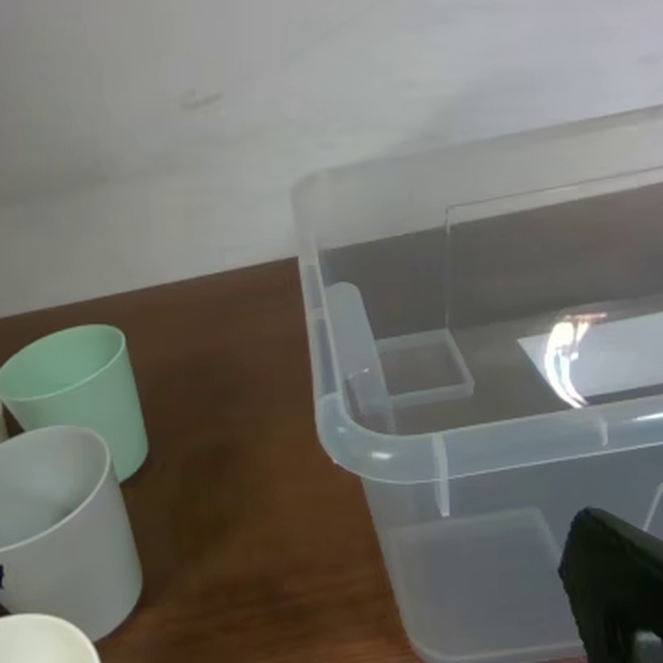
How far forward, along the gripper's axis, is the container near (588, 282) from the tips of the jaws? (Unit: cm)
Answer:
32.2 cm.
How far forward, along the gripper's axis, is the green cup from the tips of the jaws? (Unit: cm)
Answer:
19.6 cm.
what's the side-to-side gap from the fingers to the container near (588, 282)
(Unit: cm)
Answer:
21.3 cm to the right.
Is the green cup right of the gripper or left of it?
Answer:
Left.
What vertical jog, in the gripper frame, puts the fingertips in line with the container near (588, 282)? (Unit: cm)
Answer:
8.1 cm down.
